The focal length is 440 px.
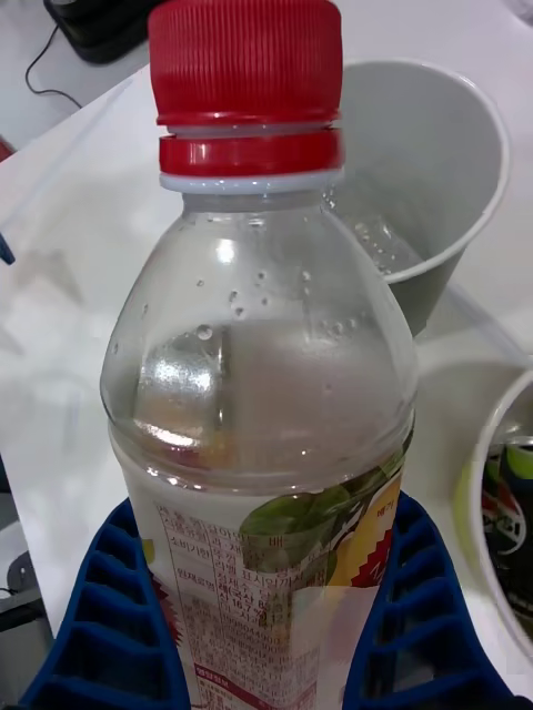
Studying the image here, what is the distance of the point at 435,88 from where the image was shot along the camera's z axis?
1.096ft

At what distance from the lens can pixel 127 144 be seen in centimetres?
70.1

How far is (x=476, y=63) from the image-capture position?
0.60 m

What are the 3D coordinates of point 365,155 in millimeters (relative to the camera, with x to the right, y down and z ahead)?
(101, -197, 421)

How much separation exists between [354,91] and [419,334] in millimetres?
257

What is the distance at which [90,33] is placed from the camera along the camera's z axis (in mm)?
1920

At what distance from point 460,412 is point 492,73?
476mm

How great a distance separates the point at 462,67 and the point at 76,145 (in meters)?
0.61

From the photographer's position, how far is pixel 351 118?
0.39 meters

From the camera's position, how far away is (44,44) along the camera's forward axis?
7.100 ft

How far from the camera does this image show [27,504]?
20.98 inches

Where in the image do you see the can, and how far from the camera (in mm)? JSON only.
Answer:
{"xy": [509, 506], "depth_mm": 270}

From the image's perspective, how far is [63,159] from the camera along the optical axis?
0.73 meters

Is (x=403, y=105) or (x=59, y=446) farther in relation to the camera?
(x=59, y=446)

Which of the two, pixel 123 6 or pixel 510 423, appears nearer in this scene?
pixel 510 423

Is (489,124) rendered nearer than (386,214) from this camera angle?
Yes

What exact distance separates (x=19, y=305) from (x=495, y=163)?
0.63 metres

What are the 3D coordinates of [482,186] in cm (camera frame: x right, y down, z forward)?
(16.1, -12.5, 31.5)
